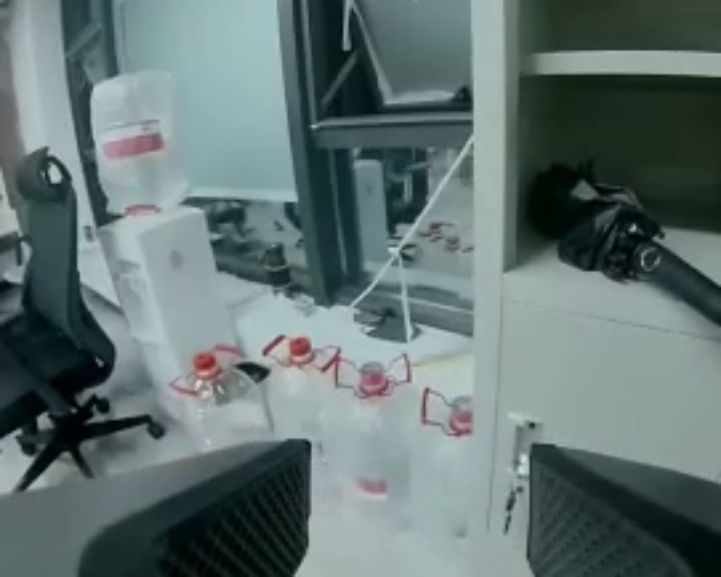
I need to know: is the spot at pixel (379, 354) over 2 feet from the camera? Return JSON.

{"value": true}

Which is closer: the spot at pixel (81, 131), the spot at pixel (323, 1)? Return JSON.

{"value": "spot at pixel (323, 1)"}

From where the camera stands, is the spot at pixel (709, 139) or the spot at pixel (685, 70) closer? Return JSON.

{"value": "spot at pixel (685, 70)"}

Of the two, the spot at pixel (251, 283) and the spot at pixel (573, 418), which is closest to the camera? Return JSON.

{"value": "spot at pixel (573, 418)"}

How distant is the spot at pixel (379, 354) from the spot at pixel (709, 139)? In feet, please. Return JSON.

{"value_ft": 3.4}

If you stretched a string from the spot at pixel (81, 131) straight to the spot at pixel (573, 418), how long would it be? In feet, please. Return JSON.

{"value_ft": 12.2}

